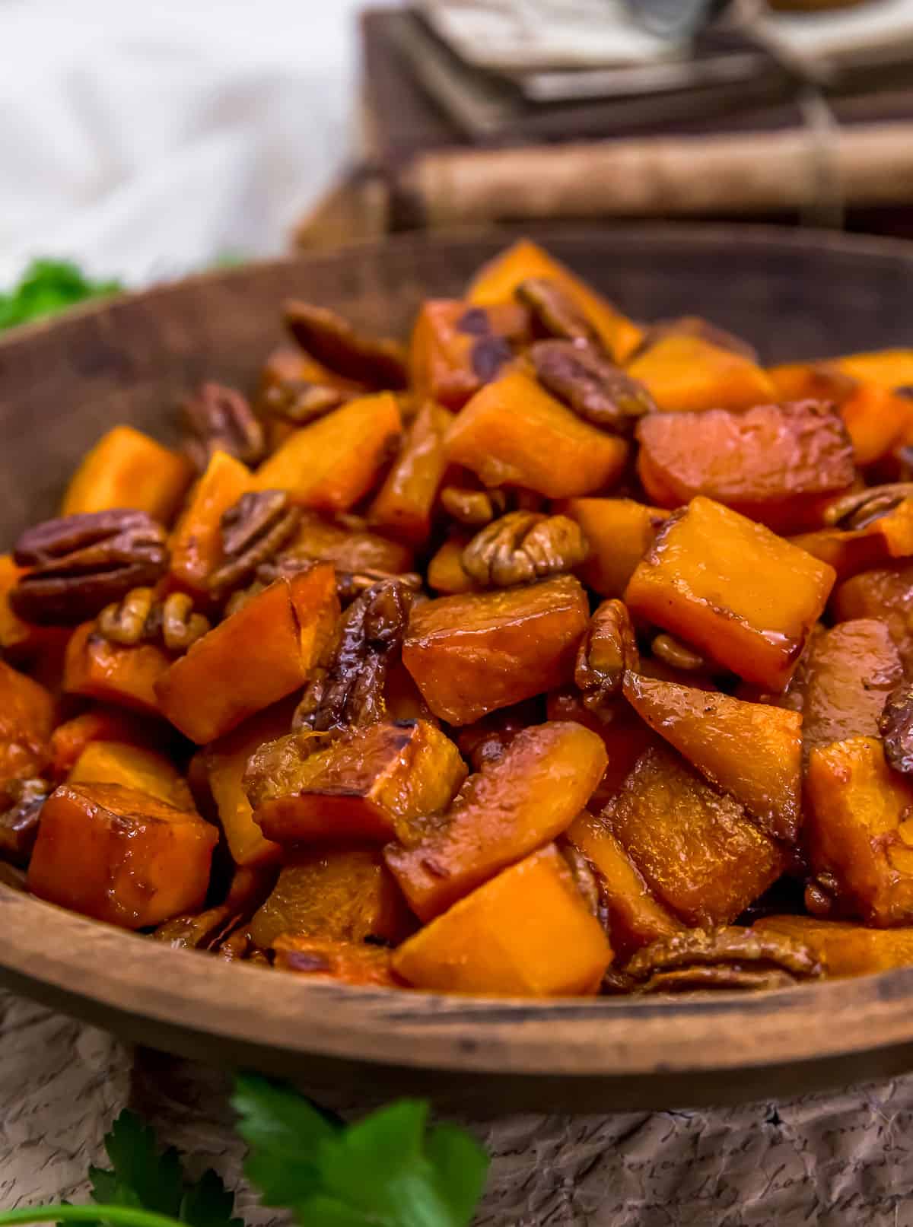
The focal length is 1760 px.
Query: Where along the depth axis is the caramelized squash piece at x=500, y=815, counting from the camera?
Result: About 0.273 m
Query: Estimate depth: the pecan half at x=722, y=962.
Result: About 0.270 m
Query: closer one? the spot at x=574, y=932 / the spot at x=579, y=423
Result: The spot at x=574, y=932
Query: What distance is there between the spot at x=62, y=570 and the caramelized squash piece at x=500, y=815?
Result: About 0.113 m
Query: Could you figure out which of the spot at x=62, y=570 and the spot at x=181, y=979 is farther away?
Result: The spot at x=62, y=570
Query: Say how far the pecan half at x=722, y=962 is from the spot at x=181, y=979.
Result: About 0.084 m
